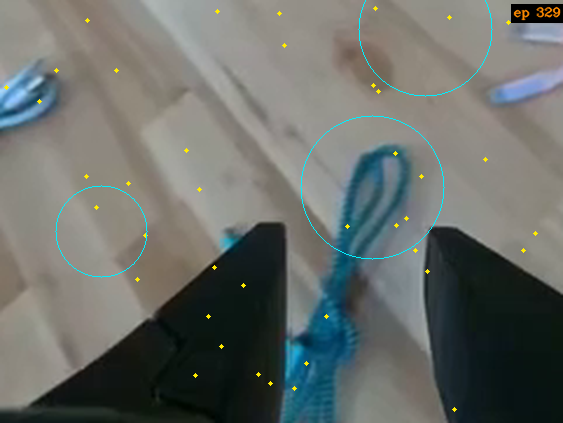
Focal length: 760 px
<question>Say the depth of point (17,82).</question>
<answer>417 millimeters, roughly.</answer>
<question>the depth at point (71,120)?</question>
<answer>It's roughly 409 millimeters from the lens.</answer>
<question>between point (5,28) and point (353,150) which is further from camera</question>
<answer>Point (5,28) is more distant.</answer>
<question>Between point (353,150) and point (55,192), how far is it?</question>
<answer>About 160 millimeters.</answer>
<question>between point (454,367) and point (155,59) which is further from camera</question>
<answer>It's point (155,59).</answer>
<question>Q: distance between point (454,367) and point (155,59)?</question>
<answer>338 millimeters or so.</answer>
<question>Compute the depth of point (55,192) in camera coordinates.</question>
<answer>About 396 millimeters.</answer>
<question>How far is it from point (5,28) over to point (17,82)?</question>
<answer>Roughly 55 millimeters in a straight line.</answer>
